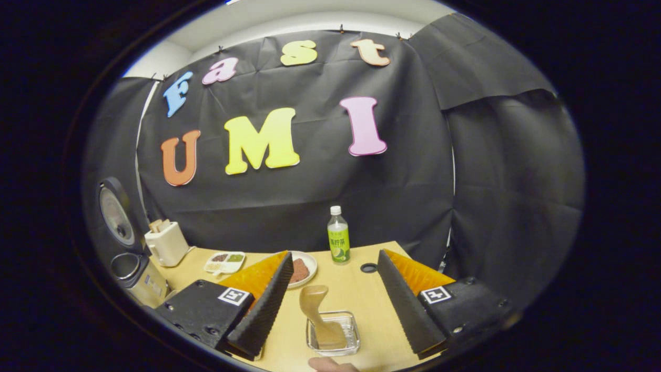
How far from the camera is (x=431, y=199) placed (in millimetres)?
676

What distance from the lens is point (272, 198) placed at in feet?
2.185

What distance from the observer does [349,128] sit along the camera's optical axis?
24.76 inches

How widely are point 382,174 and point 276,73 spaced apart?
2.369 feet

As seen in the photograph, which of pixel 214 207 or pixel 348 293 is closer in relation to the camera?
pixel 348 293

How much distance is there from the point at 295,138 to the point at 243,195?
0.353 metres

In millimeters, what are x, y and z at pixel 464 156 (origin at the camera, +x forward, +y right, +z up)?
(547, 579, 147)

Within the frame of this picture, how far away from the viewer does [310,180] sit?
0.664m

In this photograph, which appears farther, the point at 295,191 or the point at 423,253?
the point at 423,253

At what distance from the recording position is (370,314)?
0.785 ft

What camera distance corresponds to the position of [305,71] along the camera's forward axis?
608mm

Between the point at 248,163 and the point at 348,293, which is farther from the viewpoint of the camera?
the point at 248,163

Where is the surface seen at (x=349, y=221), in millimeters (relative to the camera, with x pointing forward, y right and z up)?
(691, 82, -168)

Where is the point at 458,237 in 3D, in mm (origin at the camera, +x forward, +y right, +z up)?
(603, 621, -275)

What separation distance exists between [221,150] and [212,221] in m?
0.376

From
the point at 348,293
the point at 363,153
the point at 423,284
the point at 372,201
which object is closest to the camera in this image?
the point at 423,284

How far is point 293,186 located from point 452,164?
2.379ft

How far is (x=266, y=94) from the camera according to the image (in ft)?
2.028

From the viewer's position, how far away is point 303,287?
0.359m

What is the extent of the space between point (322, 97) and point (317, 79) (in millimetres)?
117

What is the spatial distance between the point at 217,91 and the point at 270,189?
65.2 cm

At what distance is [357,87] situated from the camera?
0.620m

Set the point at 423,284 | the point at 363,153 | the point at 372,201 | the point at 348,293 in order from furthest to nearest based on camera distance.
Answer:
the point at 372,201 → the point at 363,153 → the point at 348,293 → the point at 423,284
